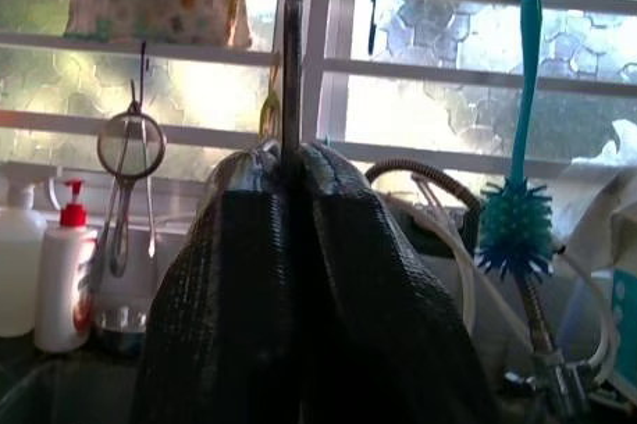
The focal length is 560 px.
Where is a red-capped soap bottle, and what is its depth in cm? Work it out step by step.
Location: (70, 243)
Edge pixels: (60, 351), (72, 179)
Size in pixels = √((72 − 60)² + (351 − 179)²) = 172 px
Real size ≈ 18.3 cm
Depth = focal length × real size ÷ size in pixels = 560 × 18.3 ÷ 172 = 59.6 cm
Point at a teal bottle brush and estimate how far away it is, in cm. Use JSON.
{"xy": [515, 223], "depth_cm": 46.6}
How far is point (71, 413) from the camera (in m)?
0.589
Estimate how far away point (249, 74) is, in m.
0.689
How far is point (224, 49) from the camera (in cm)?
68.7
